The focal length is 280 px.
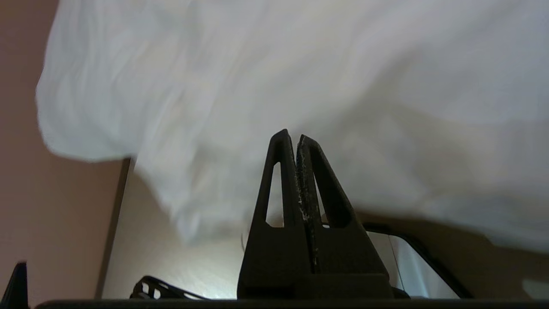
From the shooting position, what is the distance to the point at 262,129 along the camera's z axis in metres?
0.212

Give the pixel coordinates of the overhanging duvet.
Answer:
[300,65]

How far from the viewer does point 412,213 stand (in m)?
0.159

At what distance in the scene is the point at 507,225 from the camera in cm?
13.2

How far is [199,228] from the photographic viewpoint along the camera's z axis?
12.28 inches
